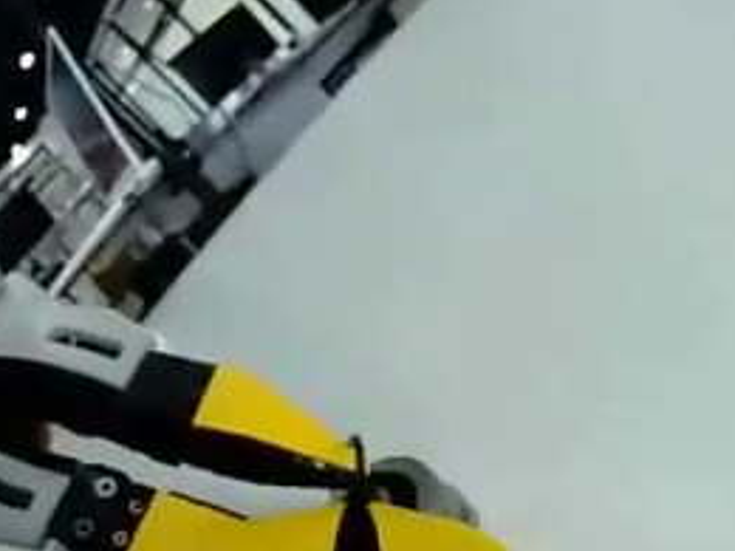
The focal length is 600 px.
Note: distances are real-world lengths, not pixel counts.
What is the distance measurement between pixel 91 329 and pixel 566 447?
0.446ft

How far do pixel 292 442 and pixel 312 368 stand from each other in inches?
5.02

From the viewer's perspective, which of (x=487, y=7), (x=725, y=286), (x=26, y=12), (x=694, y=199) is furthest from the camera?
(x=26, y=12)

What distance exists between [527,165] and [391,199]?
0.367ft

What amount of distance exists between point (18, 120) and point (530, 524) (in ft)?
16.22

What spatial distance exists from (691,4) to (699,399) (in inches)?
8.99

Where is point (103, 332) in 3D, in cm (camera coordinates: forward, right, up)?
(16.4, -7.8, -1.8)

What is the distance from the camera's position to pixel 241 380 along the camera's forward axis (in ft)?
0.51

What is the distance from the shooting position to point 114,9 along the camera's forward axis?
12.728ft

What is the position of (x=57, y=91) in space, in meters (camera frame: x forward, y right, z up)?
(0.827, -0.493, 0.282)

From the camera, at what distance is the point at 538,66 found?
0.34m

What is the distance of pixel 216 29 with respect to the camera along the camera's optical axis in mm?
2433

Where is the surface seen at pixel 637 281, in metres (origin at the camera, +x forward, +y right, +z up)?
(0.162, 0.078, -0.003)

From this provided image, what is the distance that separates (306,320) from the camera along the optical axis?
31.9cm

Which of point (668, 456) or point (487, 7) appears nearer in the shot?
point (668, 456)

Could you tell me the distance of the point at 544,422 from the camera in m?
0.15

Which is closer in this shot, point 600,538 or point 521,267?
point 600,538

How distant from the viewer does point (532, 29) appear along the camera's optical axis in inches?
15.91

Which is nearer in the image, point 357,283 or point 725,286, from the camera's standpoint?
point 725,286

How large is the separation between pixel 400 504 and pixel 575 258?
10.1 cm

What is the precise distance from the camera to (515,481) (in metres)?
0.14

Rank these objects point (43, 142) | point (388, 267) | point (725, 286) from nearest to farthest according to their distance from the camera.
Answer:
1. point (725, 286)
2. point (388, 267)
3. point (43, 142)

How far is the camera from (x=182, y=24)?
3879mm
